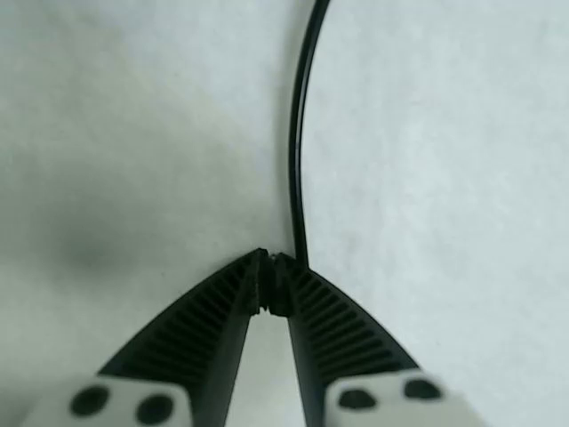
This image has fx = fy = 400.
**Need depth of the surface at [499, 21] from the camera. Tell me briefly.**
The surface at [499, 21] lies at roughly 11 cm from the camera.

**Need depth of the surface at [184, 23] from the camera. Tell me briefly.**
The surface at [184, 23] lies at roughly 10 cm from the camera.

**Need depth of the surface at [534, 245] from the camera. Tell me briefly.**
The surface at [534, 245] lies at roughly 14 cm from the camera.

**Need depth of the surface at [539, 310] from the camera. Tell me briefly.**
The surface at [539, 310] lies at roughly 15 cm from the camera.

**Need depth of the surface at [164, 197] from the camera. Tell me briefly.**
The surface at [164, 197] lies at roughly 12 cm from the camera.

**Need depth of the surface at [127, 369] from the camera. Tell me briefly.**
The surface at [127, 369] lies at roughly 8 cm from the camera.

